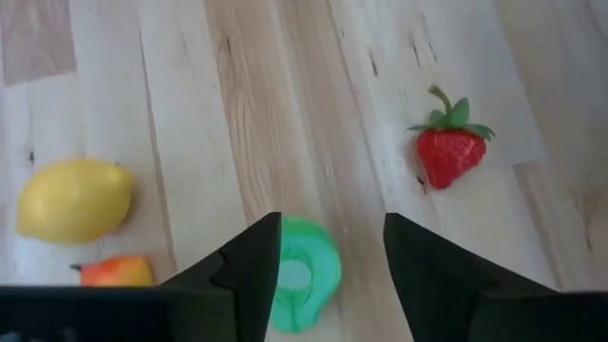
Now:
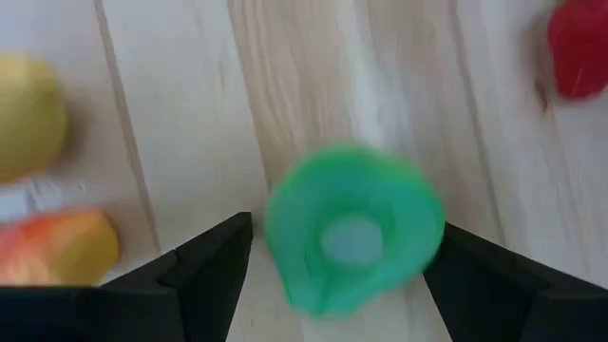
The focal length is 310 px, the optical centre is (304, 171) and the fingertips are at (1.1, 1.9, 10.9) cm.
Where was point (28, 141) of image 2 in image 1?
[110, 215]
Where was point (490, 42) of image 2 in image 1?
[388, 153]
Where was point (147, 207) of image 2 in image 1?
[172, 255]
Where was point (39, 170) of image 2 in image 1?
[107, 232]
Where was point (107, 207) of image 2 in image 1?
[146, 255]
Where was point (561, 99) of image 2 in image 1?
[434, 188]
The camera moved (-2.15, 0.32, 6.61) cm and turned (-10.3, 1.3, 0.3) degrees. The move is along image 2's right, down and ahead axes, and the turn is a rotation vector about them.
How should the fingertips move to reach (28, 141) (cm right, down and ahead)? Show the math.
Same point in image 1: (110, 215)
Lens distortion: small
Without the rotation = (110, 215) rotated by (10.3, -1.3, -0.3) degrees = (102, 160)
Parallax in x = 102 - 28 = 74 px
Pixels from centre = 102 - 304 = -202 px
Depth = (focal length · move right - pixels from centre · move ahead) / parallax = (310 · (-2.15) - (-202) · 6.61) / 74 = (-666.5 - (-1335.22)) / 74 = 668.72 / 74 = 9.0 cm
Right of the camera = (x - centre x) · depth / focal length = (28 - 304) · 9.0 / 310 = -8.0 cm
Down from the camera = (y - centre y) · depth / focal length = (141 - 171) · 9.0 / 310 = -0.9 cm
Offset = (right, down, depth) - fingertips = (-8.0, -0.9, 9.0) - (1.1, 1.9, 10.9) = (-9.1, -2.8, -1.9) cm
Between the fingers? no
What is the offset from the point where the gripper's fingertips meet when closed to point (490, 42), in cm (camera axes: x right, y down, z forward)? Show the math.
Same point in image 1: (388, 153)
Lens distortion: small
Without the rotation = (388, 153) rotated by (10.3, -1.3, -0.3) degrees = (382, 96)
Parallax in x = 382 - 490 = -108 px
Pixels from centre = 382 - 304 = 78 px
Depth = (focal length · move right - pixels from centre · move ahead) / parallax = (310 · (-2.15) - 78 · 6.61) / (-108) = (-666.5 - 515.58) / (-108) = -1182.08 / (-108) = 10.9 cm
Right of the camera = (x - centre x) · depth / focal length = (490 - 304) · 10.9 / 310 = 6.5 cm
Down from the camera = (y - centre y) · depth / focal length = (42 - 171) · 10.9 / 310 = -4.5 cm
Offset = (right, down, depth) - fingertips = (6.5, -4.5, 10.9) - (1.1, 1.9, 10.9) = (5.4, -6.4, 0.0) cm
Between the fingers? no
